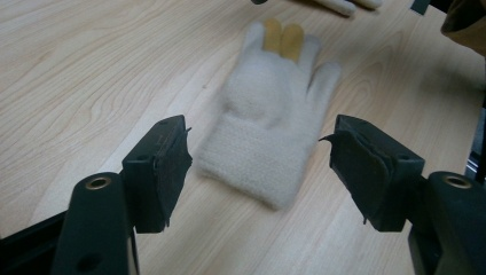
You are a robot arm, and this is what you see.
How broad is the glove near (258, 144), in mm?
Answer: 95 millimeters.
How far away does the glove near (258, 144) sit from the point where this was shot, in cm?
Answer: 18.9 centimeters.
